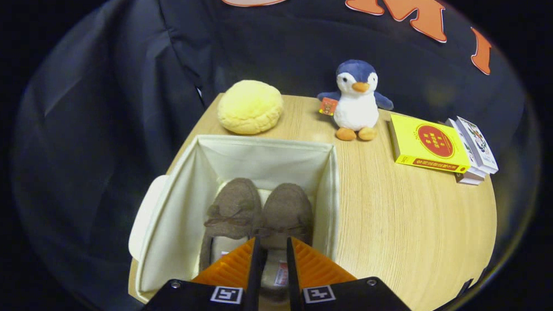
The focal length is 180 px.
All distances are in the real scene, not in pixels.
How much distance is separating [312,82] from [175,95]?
59.6 cm

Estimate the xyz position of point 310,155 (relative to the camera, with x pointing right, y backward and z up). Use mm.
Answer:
(44, -230, 1)

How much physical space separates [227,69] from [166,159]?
1.882 ft

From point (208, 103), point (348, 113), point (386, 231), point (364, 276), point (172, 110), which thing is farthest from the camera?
point (208, 103)

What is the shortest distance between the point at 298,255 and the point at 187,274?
23.4 cm

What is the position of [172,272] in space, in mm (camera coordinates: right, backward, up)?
(-148, -172, -185)

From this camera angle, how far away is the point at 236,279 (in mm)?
76

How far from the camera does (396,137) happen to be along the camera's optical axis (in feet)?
1.332

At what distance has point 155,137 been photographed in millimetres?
713

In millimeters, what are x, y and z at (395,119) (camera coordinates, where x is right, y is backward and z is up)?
(350, -447, 128)

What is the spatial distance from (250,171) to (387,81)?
587 millimetres

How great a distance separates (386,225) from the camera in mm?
300

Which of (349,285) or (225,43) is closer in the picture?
(349,285)

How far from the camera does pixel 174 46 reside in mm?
548

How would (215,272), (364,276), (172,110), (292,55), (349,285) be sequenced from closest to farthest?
1. (349,285)
2. (215,272)
3. (364,276)
4. (292,55)
5. (172,110)

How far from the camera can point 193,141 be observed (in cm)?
24.5

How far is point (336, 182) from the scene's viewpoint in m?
0.190

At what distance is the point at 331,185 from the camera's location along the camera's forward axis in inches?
7.56

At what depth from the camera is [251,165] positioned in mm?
273

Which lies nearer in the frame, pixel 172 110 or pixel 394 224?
pixel 394 224

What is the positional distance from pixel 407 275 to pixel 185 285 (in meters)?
0.407

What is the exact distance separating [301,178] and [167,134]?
75.4cm

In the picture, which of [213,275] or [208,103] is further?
[208,103]
